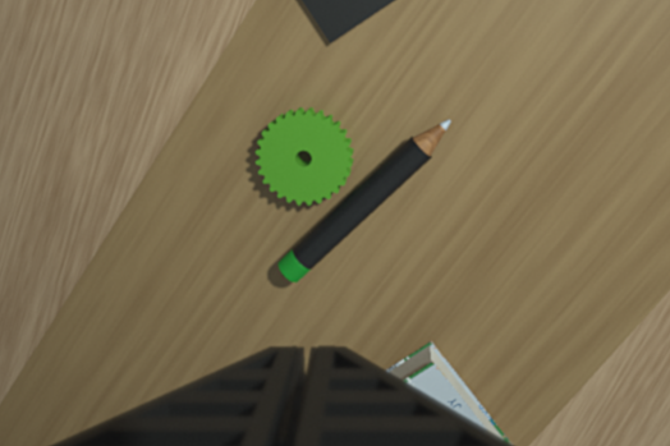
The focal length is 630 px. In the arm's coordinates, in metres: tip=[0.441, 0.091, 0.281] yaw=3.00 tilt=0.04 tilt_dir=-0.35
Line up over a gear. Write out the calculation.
Gear: pixel (310, 139)
Going straight down, the gripper lands at: (375, 110)
Offset right in the image ~ -0.035 m
Offset up in the image ~ -0.014 m
Image right, in the arm's axes = (cos(yaw), sin(yaw)) = (cos(3.00), sin(3.00)) = (-0.990, 0.141)
Image up, in the arm's axes = (-sin(yaw), cos(yaw)) = (-0.141, -0.990)
Move = offset right * image right + offset up * image up = -0.035 * (-0.990, 0.141) + (-0.014) * (-0.141, -0.990) = (0.037, 0.009) m
New position = tip + move = (0.441, 0.091) + (0.037, 0.009) = (0.478, 0.100) m
Distance to move = sqrt(0.037**2 + 0.009**2) = 0.038 m
Lined up to begin with (within 0.02 m)? 0.038 >= 0.02, so no
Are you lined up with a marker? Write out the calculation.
Marker: pixel (361, 203)
Going straight down, the gripper lands at: (375, 110)
Offset right in the image ~ -0.008 m
Offset up in the image ~ -0.050 m
Image right, in the arm's axes = (cos(yaw), sin(yaw)) = (cos(3.00), sin(3.00)) = (-0.990, 0.141)
Image up, in the arm's axes = (-sin(yaw), cos(yaw)) = (-0.141, -0.990)
Move = offset right * image right + offset up * image up = -0.008 * (-0.990, 0.141) + (-0.050) * (-0.141, -0.990) = (0.015, 0.048) m
New position = tip + move = (0.441, 0.091) + (0.015, 0.048) = (0.456, 0.139) m
Distance to move = sqrt(0.015**2 + 0.048**2) = 0.050 m
Lined up (within 0.02 m)? 0.050 >= 0.02, so no
